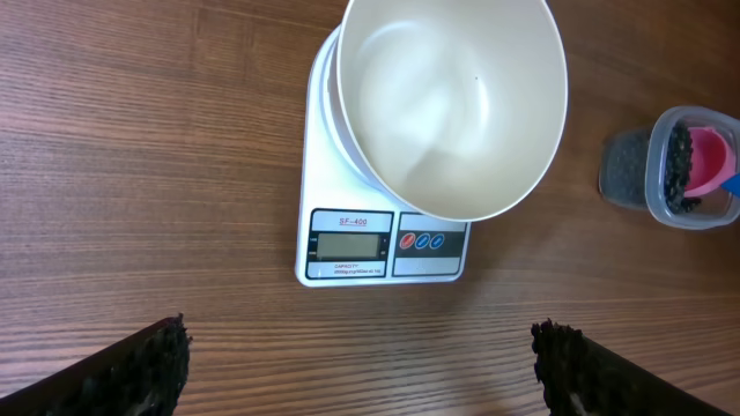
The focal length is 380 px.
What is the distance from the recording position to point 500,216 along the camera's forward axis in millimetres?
370

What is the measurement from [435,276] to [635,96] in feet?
1.109

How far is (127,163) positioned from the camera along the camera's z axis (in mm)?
245

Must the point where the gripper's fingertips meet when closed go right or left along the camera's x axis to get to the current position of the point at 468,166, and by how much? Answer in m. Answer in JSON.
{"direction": "right", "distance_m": 0.076}

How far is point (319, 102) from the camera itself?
27.0cm

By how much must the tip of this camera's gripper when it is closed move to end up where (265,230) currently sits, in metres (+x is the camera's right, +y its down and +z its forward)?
(-0.079, -0.018, 0.188)

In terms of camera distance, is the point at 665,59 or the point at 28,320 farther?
the point at 665,59

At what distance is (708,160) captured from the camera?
38.7 centimetres

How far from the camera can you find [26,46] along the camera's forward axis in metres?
0.222

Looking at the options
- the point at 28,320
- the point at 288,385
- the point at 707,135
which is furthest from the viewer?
the point at 707,135

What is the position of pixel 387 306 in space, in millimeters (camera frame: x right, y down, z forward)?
(15, 86, 329)

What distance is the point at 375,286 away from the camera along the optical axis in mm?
323

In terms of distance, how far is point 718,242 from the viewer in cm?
52.9

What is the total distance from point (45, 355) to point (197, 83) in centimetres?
20.1

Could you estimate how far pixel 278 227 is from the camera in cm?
28.7

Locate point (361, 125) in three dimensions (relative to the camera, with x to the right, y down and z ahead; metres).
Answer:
(-0.007, -0.060, 0.268)

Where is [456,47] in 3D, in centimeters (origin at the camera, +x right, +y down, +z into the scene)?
(6.4, -12.1, 28.1)

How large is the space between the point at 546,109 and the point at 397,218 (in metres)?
0.135

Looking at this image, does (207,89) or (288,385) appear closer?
(207,89)

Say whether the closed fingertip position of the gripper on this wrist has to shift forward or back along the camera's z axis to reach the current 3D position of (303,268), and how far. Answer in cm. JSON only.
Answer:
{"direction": "forward", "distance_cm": 18.4}

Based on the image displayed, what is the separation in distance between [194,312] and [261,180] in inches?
4.19

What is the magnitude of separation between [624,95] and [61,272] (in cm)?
55.5

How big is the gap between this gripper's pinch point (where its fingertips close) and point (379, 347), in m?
0.250

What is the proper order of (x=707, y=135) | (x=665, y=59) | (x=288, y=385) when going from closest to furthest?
(x=288, y=385), (x=707, y=135), (x=665, y=59)

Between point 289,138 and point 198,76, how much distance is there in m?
0.074

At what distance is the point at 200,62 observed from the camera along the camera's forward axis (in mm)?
258

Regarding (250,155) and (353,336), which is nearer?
(250,155)
